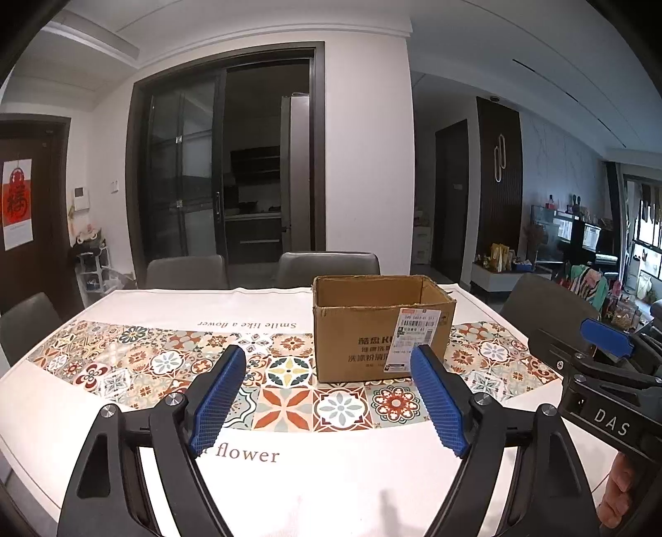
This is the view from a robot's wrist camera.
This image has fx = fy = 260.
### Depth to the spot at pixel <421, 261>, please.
Looks like 3714 millimeters.

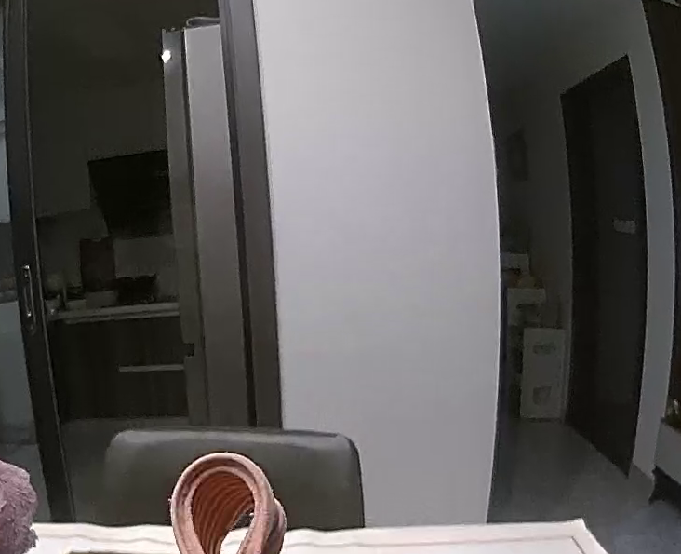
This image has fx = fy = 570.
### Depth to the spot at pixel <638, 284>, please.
Looks like 2642 millimeters.

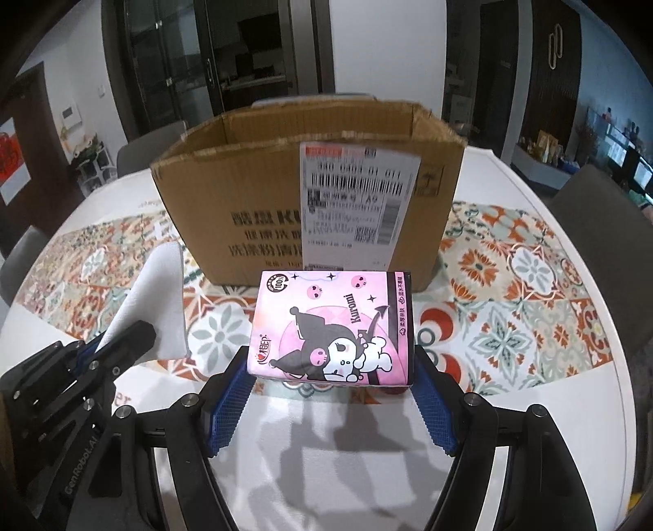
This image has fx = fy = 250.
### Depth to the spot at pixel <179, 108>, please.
Looks like 1173 millimeters.

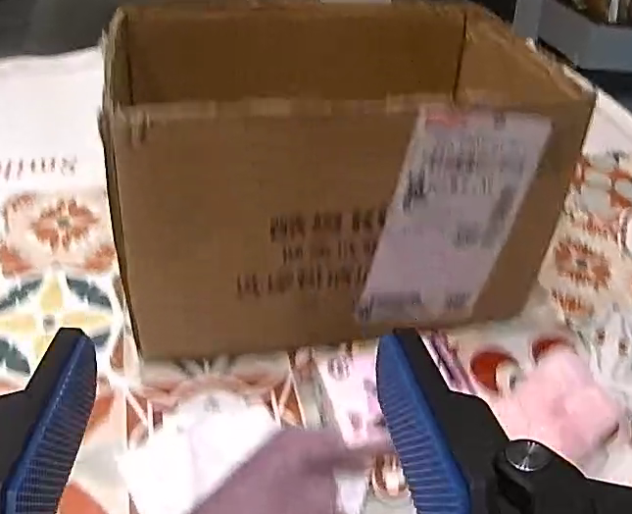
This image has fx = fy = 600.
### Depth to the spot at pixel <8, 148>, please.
Looks like 472 millimeters.

